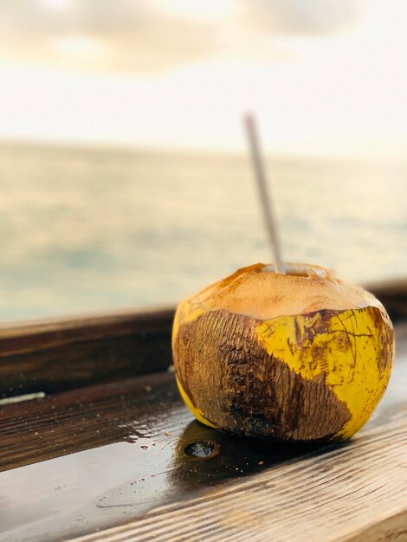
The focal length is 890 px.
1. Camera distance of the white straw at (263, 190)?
25.4 inches.
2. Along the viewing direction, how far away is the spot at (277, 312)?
26.0 inches.
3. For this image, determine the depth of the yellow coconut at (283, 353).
25.6 inches.
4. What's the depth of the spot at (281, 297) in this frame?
26.4 inches.
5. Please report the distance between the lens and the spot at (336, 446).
27.2 inches.
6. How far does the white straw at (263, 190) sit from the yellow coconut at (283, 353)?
4.7 inches.
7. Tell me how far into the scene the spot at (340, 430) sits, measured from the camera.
26.9 inches.
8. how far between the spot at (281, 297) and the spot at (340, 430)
4.4 inches.
